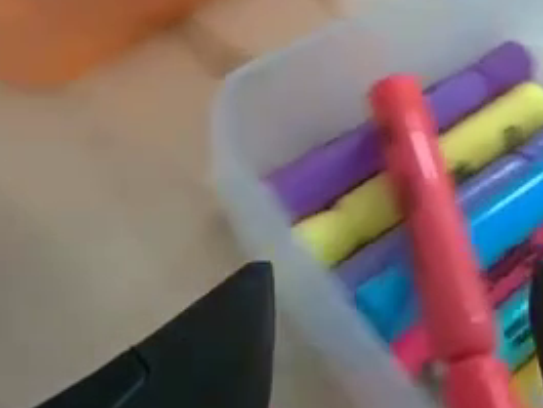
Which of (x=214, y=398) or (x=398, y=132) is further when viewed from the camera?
(x=398, y=132)

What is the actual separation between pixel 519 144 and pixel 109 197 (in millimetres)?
140

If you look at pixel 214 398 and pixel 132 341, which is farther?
pixel 132 341

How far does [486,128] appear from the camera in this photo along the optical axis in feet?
0.739

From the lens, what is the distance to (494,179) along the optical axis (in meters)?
0.213

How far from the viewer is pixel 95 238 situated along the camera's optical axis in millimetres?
210

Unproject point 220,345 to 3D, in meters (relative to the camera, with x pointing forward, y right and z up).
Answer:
(0.076, -0.005, -0.016)

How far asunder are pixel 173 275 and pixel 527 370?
110 millimetres

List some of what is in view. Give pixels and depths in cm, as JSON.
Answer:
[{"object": "red capped marker", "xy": [443, 273], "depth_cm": 16.6}]

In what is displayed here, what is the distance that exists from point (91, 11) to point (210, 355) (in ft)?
0.528

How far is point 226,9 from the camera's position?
0.256 m

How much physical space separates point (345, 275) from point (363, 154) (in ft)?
0.142

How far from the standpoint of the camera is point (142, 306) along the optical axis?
0.203 m

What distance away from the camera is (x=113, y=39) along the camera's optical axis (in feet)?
0.752

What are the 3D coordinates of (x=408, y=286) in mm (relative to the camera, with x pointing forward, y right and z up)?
(179, 37, -22)

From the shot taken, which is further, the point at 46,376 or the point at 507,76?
the point at 507,76

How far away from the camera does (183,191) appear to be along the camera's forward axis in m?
0.220

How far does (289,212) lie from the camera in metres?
0.204
